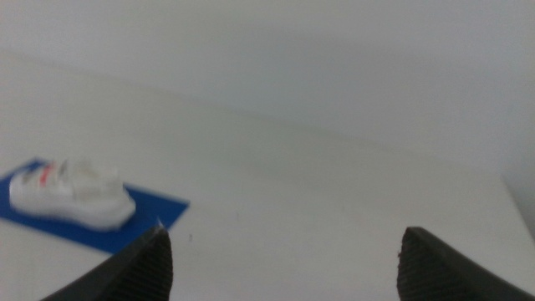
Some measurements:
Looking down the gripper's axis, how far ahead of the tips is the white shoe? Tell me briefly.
Looks like 214 mm.
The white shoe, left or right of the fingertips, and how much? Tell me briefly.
My estimate is 183 mm to the left.
